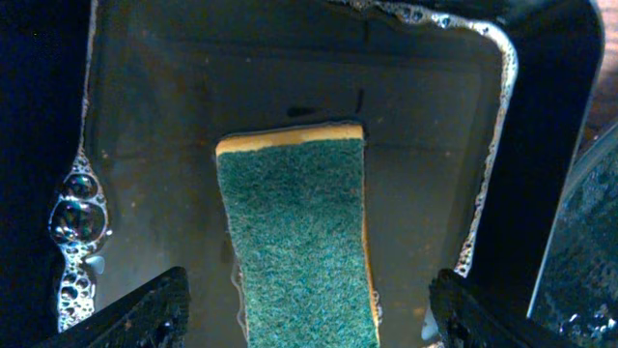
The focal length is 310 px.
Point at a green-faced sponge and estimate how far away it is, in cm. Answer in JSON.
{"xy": [294, 232], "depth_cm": 11.6}
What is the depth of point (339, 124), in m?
0.136
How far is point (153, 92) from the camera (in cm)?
13.0
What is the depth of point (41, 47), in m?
0.106
